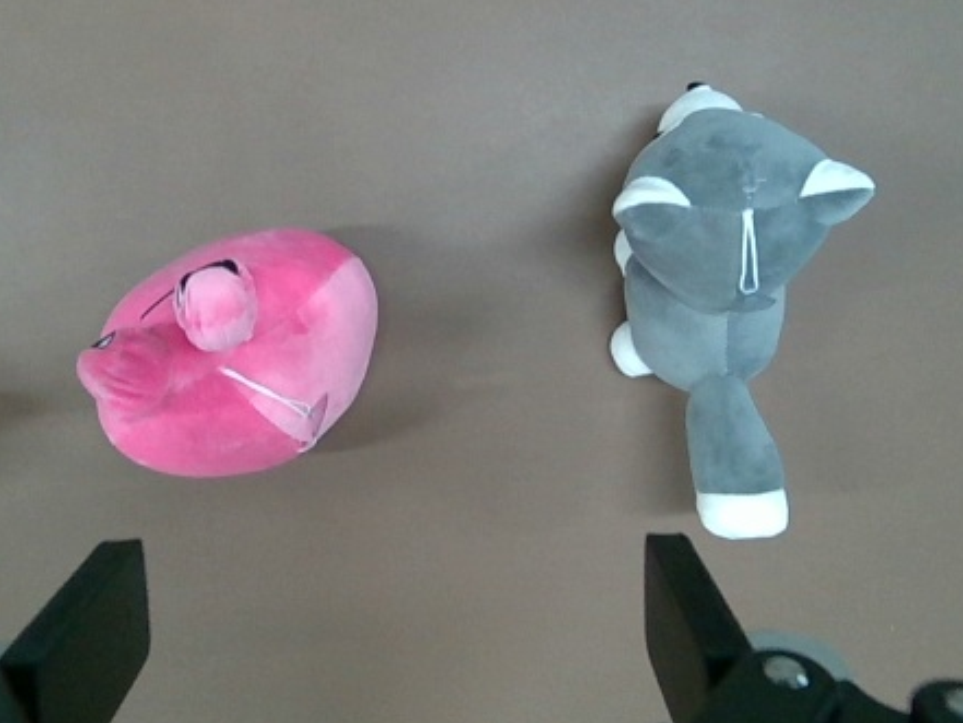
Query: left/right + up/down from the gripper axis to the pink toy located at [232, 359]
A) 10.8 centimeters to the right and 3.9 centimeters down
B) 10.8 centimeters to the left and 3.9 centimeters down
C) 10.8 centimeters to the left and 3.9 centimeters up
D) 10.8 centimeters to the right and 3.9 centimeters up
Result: B
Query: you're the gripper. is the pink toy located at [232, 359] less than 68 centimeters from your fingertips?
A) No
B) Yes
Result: B
